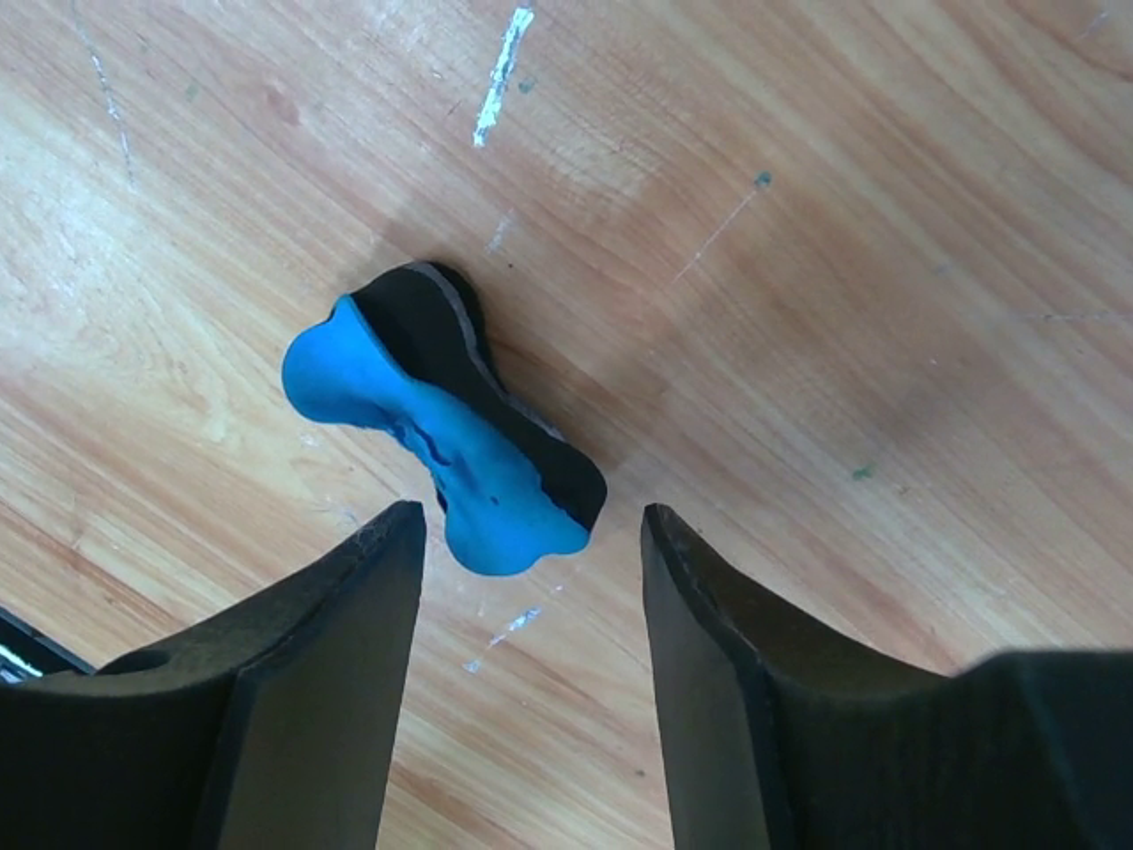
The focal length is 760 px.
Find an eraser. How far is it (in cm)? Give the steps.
Position in the image: (439, 425)
Endpoints: (346, 295), (533, 564)
Size in the image = √((533 − 346)² + (564 − 295)²) = 328 px
Real size ≈ 7.1 cm
Distance = focal length × real size ÷ size in the image = 760 × 7.1 ÷ 328 = 16.5 cm
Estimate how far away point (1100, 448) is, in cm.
14.6
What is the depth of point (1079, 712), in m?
0.033
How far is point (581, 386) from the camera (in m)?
0.171
